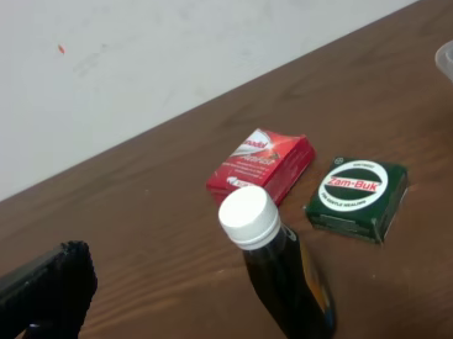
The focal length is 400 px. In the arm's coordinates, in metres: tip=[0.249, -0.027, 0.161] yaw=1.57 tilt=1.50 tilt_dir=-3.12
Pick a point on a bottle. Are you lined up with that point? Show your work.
Bottle: at (290, 289)
Where the gripper would land if lowered vertically: below the image
Offset right in the image ≈ -0.034 m
Offset up in the image ≈ 0.079 m
Image right, in the arm's axes = (cos(yaw), sin(yaw)) = (cos(1.57), sin(1.57)) = (0.001, 1.000)
Image up, in the arm's axes = (-sin(yaw), cos(yaw)) = (-1.000, 0.001)
Move = offset right × image right + offset up × image up = -0.034 × (0.001, 1.000) + 0.079 × (-1.000, 0.001) = (-0.079, -0.034) m
Goal = tip + move = (0.249, -0.027) + (-0.079, -0.034) = (0.170, -0.061) m
Distance to move = √((-0.079)² + (-0.034)²) = 0.086 m
Lined up (within 0.02 m)? 0.086 ≥ 0.02, so no
